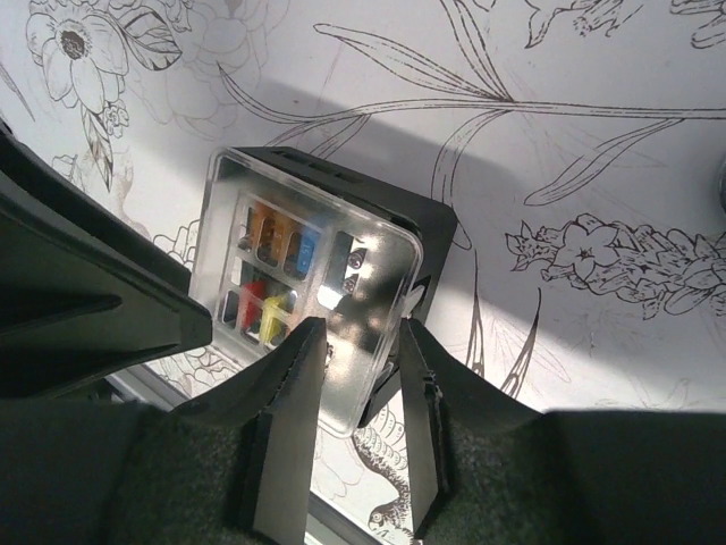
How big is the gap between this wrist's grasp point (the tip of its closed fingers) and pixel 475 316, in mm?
51

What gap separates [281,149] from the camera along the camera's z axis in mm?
181

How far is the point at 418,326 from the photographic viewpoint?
0.133 meters

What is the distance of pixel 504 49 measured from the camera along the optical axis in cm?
14.0

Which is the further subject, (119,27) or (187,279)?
(119,27)

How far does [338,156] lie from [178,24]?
0.107 metres

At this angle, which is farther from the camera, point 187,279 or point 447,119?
point 187,279

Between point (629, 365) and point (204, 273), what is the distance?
0.158 meters

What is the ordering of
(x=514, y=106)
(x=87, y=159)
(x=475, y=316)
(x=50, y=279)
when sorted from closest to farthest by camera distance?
1. (x=50, y=279)
2. (x=514, y=106)
3. (x=475, y=316)
4. (x=87, y=159)

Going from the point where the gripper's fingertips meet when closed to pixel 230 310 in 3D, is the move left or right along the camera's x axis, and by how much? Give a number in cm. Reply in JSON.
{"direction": "left", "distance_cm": 4.9}

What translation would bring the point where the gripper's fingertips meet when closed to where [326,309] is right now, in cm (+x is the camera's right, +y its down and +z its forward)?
(-0.8, -0.6, 0.6)

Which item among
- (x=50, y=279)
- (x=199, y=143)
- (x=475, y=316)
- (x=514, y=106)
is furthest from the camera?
(x=199, y=143)

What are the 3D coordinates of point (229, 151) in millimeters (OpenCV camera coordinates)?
(-48, -43, 156)

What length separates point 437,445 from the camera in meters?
0.067

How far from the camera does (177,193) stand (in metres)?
0.239

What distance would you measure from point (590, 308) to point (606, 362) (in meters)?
0.020

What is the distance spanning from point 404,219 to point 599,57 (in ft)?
0.239

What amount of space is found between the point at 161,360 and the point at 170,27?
0.643ft

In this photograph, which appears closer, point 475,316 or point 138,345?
point 138,345

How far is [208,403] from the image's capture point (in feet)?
0.250

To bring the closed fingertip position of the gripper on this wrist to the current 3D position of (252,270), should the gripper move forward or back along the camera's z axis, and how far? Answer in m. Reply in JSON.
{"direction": "forward", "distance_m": 0.019}

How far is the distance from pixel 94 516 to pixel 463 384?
0.071 meters

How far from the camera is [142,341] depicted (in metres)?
0.145

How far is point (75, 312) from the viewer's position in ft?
0.414

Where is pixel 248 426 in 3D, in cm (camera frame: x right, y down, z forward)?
(-1.6, 2.0, 5.9)

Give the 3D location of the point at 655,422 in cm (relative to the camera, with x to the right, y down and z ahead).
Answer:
(2.2, 1.1, 3.4)

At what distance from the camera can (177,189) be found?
0.780 feet
